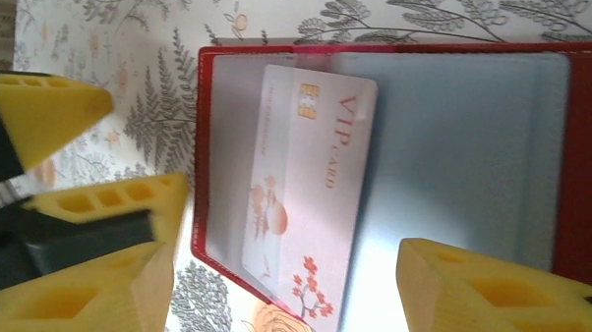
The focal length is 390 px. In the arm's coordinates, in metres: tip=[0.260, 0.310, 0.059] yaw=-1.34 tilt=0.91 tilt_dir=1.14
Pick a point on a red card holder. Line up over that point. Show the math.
Red card holder: pixel (474, 131)
Where the gripper would land: (371, 229)
Error right in the picture ≈ 0.032 m
Error up in the picture ≈ 0.030 m
Picture right, in the arm's axes = (cos(yaw), sin(yaw)) = (cos(-1.34), sin(-1.34)) = (0.229, -0.973)
Picture up, in the arm's axes = (-sin(yaw), cos(yaw)) = (0.973, 0.229)
Move = error right × picture right + error up × picture up = 0.032 × (0.229, -0.973) + 0.030 × (0.973, 0.229) = (0.037, -0.024) m
Goal = tip + move = (0.260, 0.310) + (0.037, -0.024) = (0.297, 0.286) m
Length of the move = √(0.037² + (-0.024)²) = 0.044 m
Lined up already (within 0.02 m)? 0.044 ≥ 0.02, so no
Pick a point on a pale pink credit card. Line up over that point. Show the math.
Pale pink credit card: pixel (306, 192)
Where the gripper would land: (371, 229)
Error right in the picture ≈ -0.023 m
Error up in the picture ≈ 0.010 m
Picture right, in the arm's axes = (cos(yaw), sin(yaw)) = (cos(-1.34), sin(-1.34)) = (0.229, -0.973)
Picture up, in the arm's axes = (-sin(yaw), cos(yaw)) = (0.973, 0.229)
Move = error right × picture right + error up × picture up = -0.023 × (0.229, -0.973) + 0.010 × (0.973, 0.229) = (0.004, 0.025) m
Goal = tip + move = (0.260, 0.310) + (0.004, 0.025) = (0.264, 0.335) m
Length of the move = √(0.004² + 0.025²) = 0.025 m
Lined up already (within 0.02 m)? 0.025 ≥ 0.02, so no
